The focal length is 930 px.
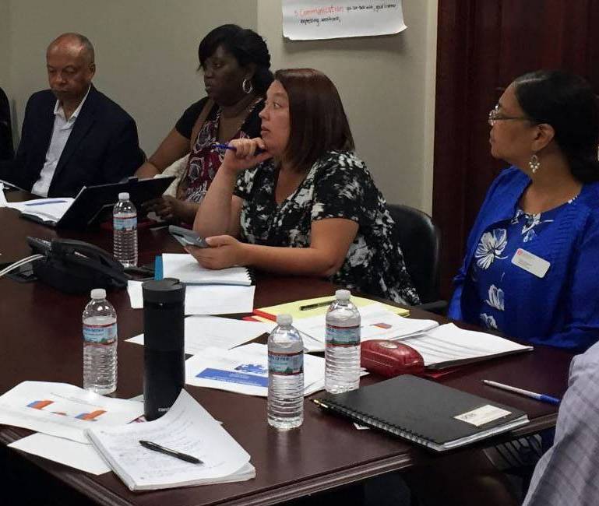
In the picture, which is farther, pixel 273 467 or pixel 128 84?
pixel 128 84

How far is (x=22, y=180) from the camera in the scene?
4512 mm

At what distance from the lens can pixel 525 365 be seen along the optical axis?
5.94 ft

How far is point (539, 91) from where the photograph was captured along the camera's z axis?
236 cm

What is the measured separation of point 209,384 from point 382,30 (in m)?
2.70

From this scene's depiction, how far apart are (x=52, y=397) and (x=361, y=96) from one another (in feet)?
9.34

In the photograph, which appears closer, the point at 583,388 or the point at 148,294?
the point at 583,388

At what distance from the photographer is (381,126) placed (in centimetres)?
420

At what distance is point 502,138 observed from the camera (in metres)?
2.41

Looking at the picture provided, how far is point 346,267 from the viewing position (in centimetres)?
268

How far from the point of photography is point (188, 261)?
2578 mm

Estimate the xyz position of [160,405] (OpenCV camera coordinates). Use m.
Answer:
(-0.23, 0.25, 1.51)

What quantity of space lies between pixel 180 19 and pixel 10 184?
1447 mm

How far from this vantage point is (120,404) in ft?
5.20

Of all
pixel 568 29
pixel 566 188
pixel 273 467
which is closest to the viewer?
pixel 273 467

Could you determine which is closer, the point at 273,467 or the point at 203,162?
the point at 273,467

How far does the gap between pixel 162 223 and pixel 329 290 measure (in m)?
1.07

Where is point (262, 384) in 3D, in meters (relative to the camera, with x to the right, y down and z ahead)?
(-0.07, 0.24, 1.68)

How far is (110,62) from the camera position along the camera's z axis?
5.42 meters

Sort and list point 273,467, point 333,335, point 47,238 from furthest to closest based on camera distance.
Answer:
point 47,238 → point 333,335 → point 273,467

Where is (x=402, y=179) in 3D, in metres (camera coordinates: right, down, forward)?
(0.47, -0.33, 4.21)

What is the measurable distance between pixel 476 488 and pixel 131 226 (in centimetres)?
136

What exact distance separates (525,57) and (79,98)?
2063 millimetres
